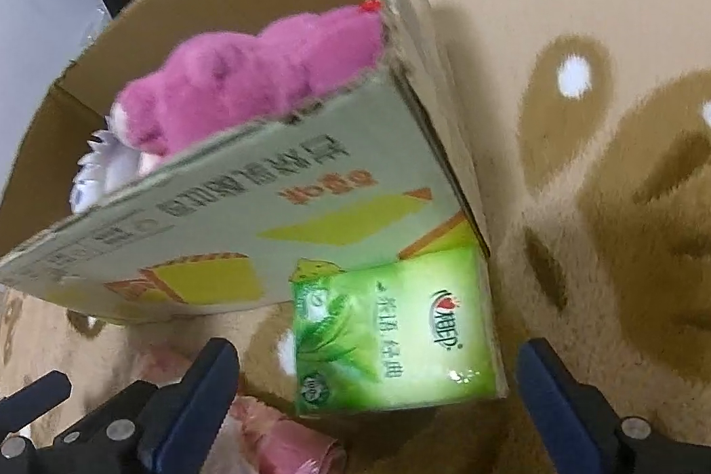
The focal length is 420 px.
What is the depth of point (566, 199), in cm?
15.8
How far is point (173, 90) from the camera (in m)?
0.12
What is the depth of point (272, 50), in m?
0.12
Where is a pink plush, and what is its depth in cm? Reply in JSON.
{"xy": [243, 80], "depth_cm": 11.6}
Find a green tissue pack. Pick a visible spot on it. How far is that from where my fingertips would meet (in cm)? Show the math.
Where the fingertips would meet: pixel (382, 346), depth ≈ 12.9 cm
Green tissue pack: pixel (394, 331), depth ≈ 13.7 cm
Forward = object depth − fingertip depth = 13.7 − 12.9 = 0.8 cm
Right of the fingertips ≈ 0.4 cm
Down from the fingertips ≈ -0.3 cm
Straight-line distance = √(forward² + right² + down²) = √(0.8² + 0.4² + (-0.3)²) = 0.9 cm
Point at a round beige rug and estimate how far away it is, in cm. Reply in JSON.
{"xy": [684, 19], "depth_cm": 16.7}
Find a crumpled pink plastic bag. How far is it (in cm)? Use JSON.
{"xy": [284, 472], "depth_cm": 13.7}
